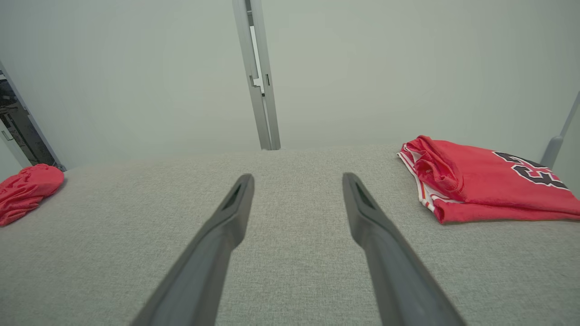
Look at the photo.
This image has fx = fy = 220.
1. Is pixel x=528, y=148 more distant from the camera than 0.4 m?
yep
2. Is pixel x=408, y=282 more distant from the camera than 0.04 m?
yep
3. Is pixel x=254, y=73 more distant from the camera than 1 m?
nope
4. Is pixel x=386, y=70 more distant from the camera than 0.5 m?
yep
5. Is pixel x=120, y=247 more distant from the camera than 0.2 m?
yep
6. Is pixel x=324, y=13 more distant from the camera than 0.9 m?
nope
